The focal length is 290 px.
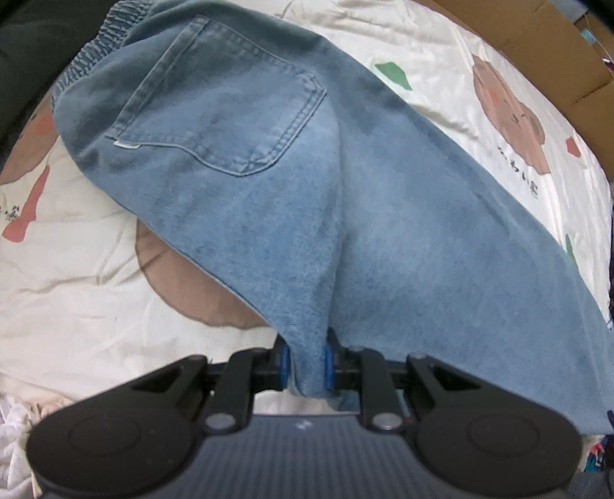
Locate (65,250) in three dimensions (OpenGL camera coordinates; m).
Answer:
(-0.224, 0.022, -0.197)

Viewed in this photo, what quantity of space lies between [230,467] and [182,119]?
20.3 cm

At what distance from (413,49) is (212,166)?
371 millimetres

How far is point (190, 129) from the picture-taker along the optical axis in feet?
0.55

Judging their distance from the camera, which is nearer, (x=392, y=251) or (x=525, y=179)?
(x=392, y=251)

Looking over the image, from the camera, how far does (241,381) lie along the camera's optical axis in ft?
0.27

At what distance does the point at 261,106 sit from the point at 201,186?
81 mm

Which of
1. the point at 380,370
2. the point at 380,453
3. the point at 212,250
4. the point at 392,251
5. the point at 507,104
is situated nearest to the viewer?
the point at 380,453

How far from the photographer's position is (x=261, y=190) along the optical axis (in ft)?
0.54

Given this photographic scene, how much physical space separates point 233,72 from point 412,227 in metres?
0.19

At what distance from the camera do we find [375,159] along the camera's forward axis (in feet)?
0.71

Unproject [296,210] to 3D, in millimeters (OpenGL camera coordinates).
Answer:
(-5, 36, -162)

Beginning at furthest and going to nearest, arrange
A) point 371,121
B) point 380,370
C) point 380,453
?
point 371,121
point 380,370
point 380,453

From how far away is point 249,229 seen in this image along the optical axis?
15.8cm

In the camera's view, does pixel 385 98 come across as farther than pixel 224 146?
Yes

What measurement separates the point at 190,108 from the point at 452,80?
0.37 meters

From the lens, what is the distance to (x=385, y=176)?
0.704 feet

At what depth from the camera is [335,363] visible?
10.5 centimetres

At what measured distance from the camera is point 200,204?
0.16 metres

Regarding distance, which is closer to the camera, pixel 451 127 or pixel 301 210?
pixel 301 210

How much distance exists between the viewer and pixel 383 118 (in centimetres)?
22.6

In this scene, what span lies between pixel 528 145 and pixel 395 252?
1.238 ft

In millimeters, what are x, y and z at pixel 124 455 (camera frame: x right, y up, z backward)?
(-39, -39, -43)
